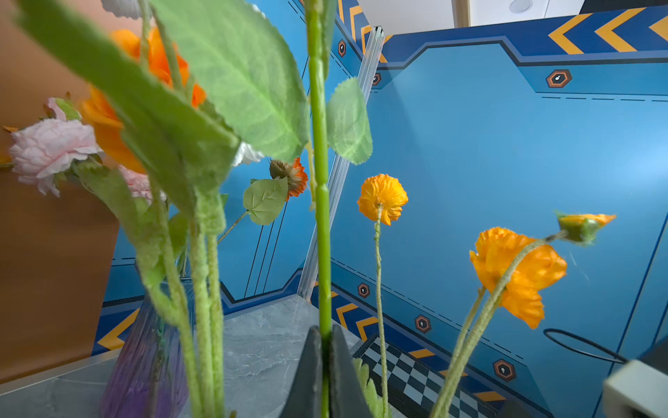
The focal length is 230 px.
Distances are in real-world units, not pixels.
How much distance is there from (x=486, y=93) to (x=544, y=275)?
2.204ft

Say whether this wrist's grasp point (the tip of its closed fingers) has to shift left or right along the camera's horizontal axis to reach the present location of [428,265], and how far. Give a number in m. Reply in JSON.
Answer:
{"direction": "right", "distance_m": 0.306}

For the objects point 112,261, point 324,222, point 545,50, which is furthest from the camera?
point 545,50

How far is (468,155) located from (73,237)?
871 millimetres

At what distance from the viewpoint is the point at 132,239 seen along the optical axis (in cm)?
9.2

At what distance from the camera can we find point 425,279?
2.269ft

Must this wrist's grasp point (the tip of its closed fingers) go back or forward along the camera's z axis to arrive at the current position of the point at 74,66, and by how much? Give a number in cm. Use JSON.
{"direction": "back", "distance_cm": 4.6}

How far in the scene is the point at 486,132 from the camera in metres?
0.644

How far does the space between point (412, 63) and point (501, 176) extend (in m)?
0.440

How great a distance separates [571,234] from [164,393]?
0.480m

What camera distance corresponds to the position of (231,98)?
6.3 cm

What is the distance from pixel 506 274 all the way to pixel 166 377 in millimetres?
425

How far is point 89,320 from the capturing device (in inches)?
16.11

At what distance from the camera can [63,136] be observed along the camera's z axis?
231 millimetres

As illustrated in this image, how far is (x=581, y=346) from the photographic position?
0.508 meters

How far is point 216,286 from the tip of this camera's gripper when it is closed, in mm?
48

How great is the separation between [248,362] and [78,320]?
302mm

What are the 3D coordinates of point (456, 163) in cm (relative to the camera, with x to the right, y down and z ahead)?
(38.0, -11.3, 67.6)

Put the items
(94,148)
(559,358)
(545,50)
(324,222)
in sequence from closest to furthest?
(324,222) → (94,148) → (559,358) → (545,50)

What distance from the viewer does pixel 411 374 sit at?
558 millimetres

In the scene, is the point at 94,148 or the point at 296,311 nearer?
the point at 94,148

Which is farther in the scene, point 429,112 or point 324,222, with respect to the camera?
point 429,112

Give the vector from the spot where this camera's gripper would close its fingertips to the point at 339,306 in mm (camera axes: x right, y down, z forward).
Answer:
(49, 288, 738)

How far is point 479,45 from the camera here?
67.5 cm

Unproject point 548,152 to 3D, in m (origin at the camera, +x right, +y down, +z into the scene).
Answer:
(0.544, -0.120, 0.569)

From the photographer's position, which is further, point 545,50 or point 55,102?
point 545,50

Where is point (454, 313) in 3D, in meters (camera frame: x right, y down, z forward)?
(0.357, 0.279, 0.643)
